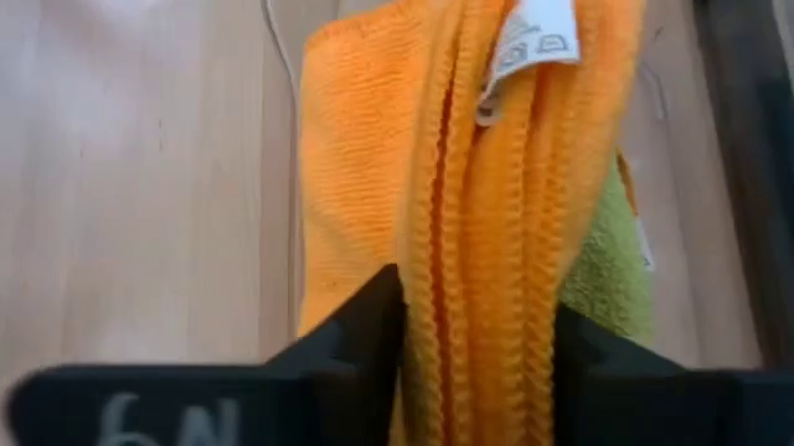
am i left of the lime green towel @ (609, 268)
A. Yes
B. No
A
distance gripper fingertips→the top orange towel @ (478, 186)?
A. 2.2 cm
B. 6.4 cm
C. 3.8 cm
C
